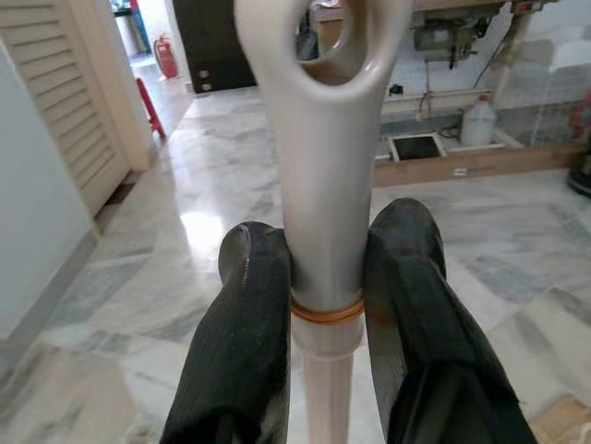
(1) Is pixel (569, 335) nearer to the camera than pixel (68, 332), or the other way round?
Solution: pixel (569, 335)
(2) Checking: how far is pixel (569, 340) from pixel (68, 332)? Report lengths in cm. Just the number.
Solution: 138.9
(3) distance from camera to pixel (140, 411)? Report lengths in cm. Just the number.
Solution: 90.1
(4) I want to know how far pixel (536, 328) is from the camera. Report lengths in cm. Just the number.
Solution: 97.4
